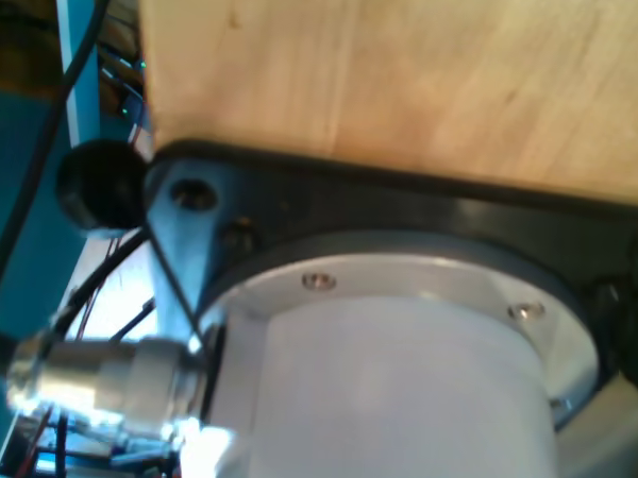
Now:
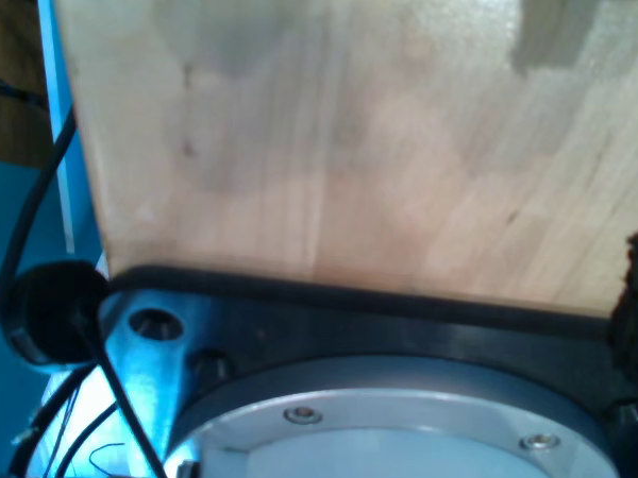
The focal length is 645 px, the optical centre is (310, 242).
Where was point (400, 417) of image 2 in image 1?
[404, 284]
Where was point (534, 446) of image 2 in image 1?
[521, 314]
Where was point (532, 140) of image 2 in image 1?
[531, 20]
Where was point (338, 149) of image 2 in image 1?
[363, 25]
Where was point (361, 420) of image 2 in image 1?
[369, 285]
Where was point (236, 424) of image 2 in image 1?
[260, 289]
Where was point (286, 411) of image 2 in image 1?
[304, 277]
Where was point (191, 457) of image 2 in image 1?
[218, 321]
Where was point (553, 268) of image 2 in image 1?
[545, 148]
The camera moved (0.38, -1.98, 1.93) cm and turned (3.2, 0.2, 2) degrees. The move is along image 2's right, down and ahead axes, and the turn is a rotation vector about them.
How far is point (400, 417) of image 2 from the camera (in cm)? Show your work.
Match in image 1: (404, 284)
Lens distortion: small
Corrected for the turn = (404, 284) rotated by (-3.2, -0.2, -2) degrees = (404, 317)
Disparity in y = 317 - 417 = -100 px
Pixels from centre = 317 - 242 = 75 px
Depth = (focal length * move down - pixels from centre * move ahead) / disparity = (645 * (-1.98) - 75 * 1.93) / (-100) = (-1277.1 - 144.75) / (-100) = -1421.85 / (-100) = 14.2 cm
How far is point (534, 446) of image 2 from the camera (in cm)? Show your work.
Match in image 1: (521, 314)
Lens distortion: small
Corrected for the turn = (521, 314) rotated by (-3.2, -0.2, -2) degrees = (523, 343)
Disparity in y = 343 - 446 = -103 px
Pixels from centre = 343 - 242 = 101 px
Depth = (focal length * move down - pixels from centre * move ahead) / disparity = (645 * (-1.98) - 101 * 1.93) / (-103) = (-1277.1 - 194.93) / (-103) = -1472.03 / (-103) = 14.3 cm
